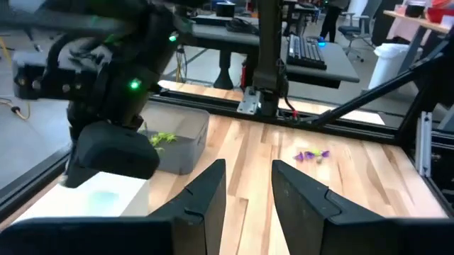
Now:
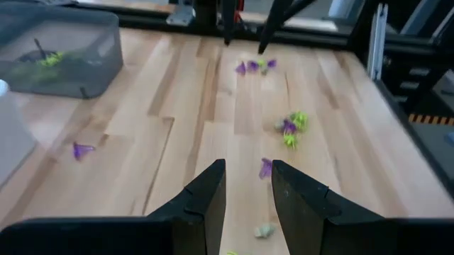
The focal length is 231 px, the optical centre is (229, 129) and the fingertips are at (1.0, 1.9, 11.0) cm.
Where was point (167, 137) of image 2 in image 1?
[243, 216]
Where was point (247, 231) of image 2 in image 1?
out of view
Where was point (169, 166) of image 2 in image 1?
[248, 241]
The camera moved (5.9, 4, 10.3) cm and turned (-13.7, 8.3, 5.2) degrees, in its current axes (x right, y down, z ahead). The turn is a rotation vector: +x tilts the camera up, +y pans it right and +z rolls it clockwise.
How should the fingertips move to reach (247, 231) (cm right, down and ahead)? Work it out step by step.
Same point in image 1: out of view, so can't triangulate
Estimated depth ≈ 23.4 cm
Right of the camera = (x − centre x) × depth ÷ focal length = (247 − 229) × 23.4 ÷ 231 = 1.8 cm
Down from the camera = (y − centre y) × depth ÷ focal length = (231 − 129) × 23.4 ÷ 231 = 10.3 cm
From the fingertips = (right, down, depth) − fingertips = (1.8, 10.3, 23.4) − (1.0, 1.9, 11.0) = (0.8, 8.4, 12.4) cm
Between the fingers? no
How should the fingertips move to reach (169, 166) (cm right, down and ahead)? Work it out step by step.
Same point in image 1: (248, 241)
Lens distortion: small
With the camera's turn undone = (248, 241) rotated by (13.7, -8.3, -5.2) degrees = (221, 178)
Disparity in x = 221 − 169 = 52 px
Pixels from centre = 221 − 229 = -8 px
Depth = (focal length × move right − pixels from centre × move ahead) ÷ disparity = (231 × 5.9 − (-8) × 10.3) ÷ 52 = (1362.9 − (-82.4)) ÷ 52 = 1445.3 ÷ 52 = 27.8 cm
Right of the camera = (x − centre x) × depth ÷ focal length = (169 − 229) × 27.8 ÷ 231 = -7.2 cm
Down from the camera = (y − centre y) × depth ÷ focal length = (166 − 129) × 27.8 ÷ 231 = 4.5 cm
From the fingertips = (right, down, depth) − fingertips = (-7.2, 4.5, 27.8) − (1.0, 1.9, 11.0) = (-8.2, 2.6, 16.8) cm
Between the fingers? no
